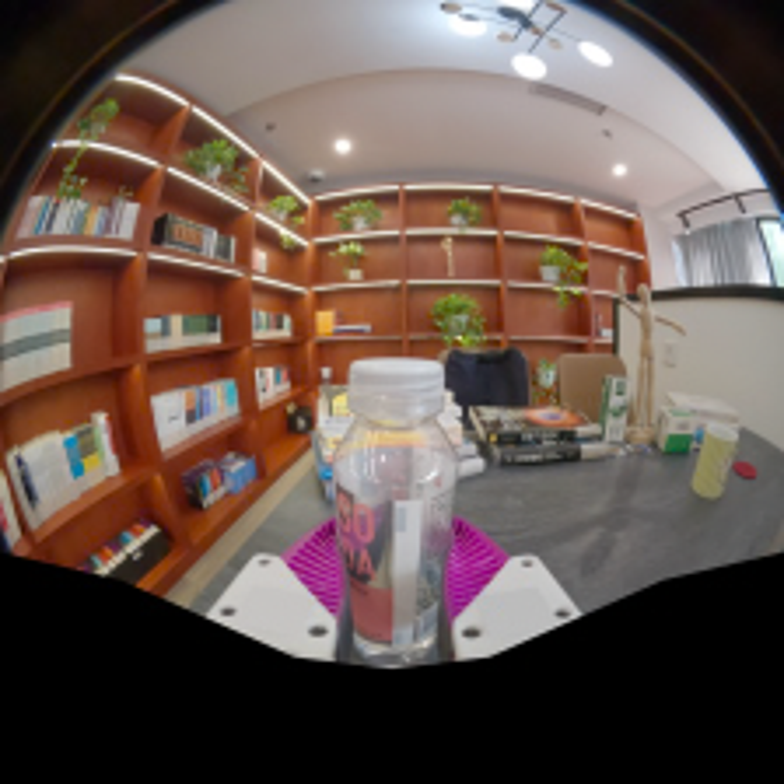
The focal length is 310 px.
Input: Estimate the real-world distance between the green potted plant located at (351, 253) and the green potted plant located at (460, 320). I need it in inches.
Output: 41.7 inches
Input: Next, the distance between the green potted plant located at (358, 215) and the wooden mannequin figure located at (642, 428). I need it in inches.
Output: 97.8 inches
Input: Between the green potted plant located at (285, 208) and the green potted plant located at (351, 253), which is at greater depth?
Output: the green potted plant located at (351, 253)
